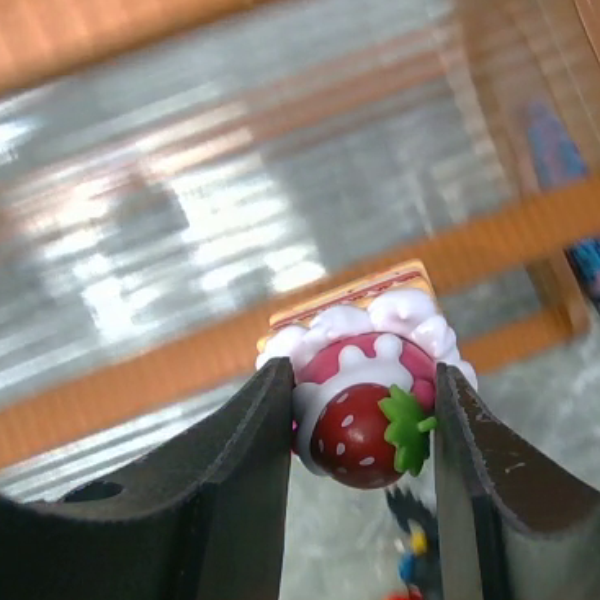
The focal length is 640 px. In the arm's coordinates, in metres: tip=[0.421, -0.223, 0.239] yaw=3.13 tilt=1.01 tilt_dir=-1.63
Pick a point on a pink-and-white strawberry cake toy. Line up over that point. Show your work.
Pink-and-white strawberry cake toy: at (367, 358)
Spot straight below the gripper: (369, 377)
Error right in the picture ≈ 0.000 m
Error up in the picture ≈ 0.004 m
Picture right, in the arm's axes = (cos(yaw), sin(yaw)) = (cos(3.13), sin(3.13)) = (-1.000, 0.012)
Picture up, in the arm's axes = (-sin(yaw), cos(yaw)) = (-0.012, -1.000)
Move = error right * picture right + error up * picture up = 0.000 * (-1.000, 0.012) + 0.004 * (-0.012, -1.000) = (0.000, -0.004) m
Goal = tip + move = (0.421, -0.223) + (0.000, -0.004) = (0.421, -0.227) m
Length of the move = sqrt(0.000^2 + (-0.004)^2) = 0.004 m
Lined up already (within 0.02 m)? 0.004 < 0.02, so yes
